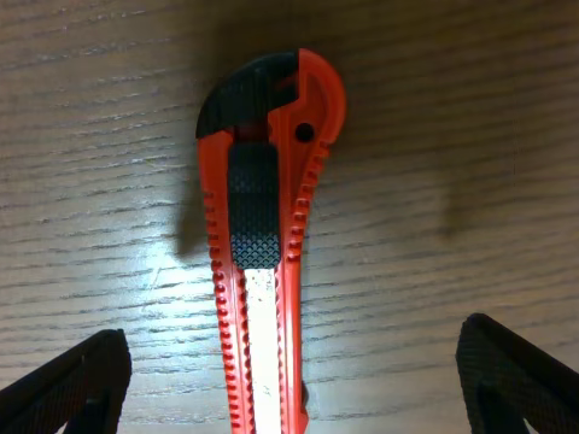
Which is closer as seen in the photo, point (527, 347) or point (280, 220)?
point (527, 347)

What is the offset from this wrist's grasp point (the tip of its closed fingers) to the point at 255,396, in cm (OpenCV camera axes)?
(-0.8, 2.4, 3.2)

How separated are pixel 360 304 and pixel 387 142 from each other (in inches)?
2.02

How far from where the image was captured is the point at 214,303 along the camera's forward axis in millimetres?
126

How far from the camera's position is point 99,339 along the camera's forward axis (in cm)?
8.7

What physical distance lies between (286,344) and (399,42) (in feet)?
0.296

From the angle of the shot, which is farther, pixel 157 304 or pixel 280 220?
pixel 157 304

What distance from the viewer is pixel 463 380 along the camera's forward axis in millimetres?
95

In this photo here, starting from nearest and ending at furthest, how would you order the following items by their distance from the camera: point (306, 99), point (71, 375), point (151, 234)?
point (71, 375) < point (306, 99) < point (151, 234)

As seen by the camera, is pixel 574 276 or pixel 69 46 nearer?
pixel 69 46

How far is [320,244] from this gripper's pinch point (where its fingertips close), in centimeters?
3.7

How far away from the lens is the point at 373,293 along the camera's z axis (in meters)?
0.124

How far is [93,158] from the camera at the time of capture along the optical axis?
11.0 cm

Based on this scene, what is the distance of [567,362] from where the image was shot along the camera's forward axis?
0.132 meters

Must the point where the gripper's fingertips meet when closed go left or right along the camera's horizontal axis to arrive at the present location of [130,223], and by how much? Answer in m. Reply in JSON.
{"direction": "left", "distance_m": 0.045}

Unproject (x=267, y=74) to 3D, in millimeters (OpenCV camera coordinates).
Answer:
(-5, -34, 93)

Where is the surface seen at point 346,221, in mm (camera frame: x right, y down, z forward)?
(17, 1, 116)

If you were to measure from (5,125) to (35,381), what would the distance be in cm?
7.7

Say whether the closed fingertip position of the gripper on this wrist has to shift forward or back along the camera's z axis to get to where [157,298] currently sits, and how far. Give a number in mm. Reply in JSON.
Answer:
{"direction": "forward", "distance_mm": 30}

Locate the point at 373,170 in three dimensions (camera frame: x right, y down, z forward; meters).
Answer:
(0.023, -0.013, 0.111)

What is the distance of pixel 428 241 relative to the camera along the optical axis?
118 millimetres

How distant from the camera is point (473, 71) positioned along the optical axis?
0.102 meters

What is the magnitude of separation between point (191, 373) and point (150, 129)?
0.275ft

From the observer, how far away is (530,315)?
0.414ft

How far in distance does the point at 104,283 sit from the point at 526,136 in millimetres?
132

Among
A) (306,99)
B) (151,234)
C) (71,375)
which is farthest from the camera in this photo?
(151,234)

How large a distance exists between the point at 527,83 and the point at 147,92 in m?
0.100
